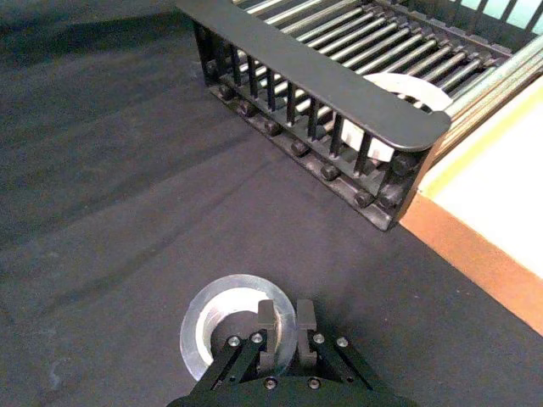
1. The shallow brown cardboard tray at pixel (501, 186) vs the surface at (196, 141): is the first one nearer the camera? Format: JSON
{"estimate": true}
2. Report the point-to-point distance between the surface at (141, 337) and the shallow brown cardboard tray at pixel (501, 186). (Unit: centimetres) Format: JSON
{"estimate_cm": 26.1}
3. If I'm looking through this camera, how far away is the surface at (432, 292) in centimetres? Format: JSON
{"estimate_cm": 19.8}
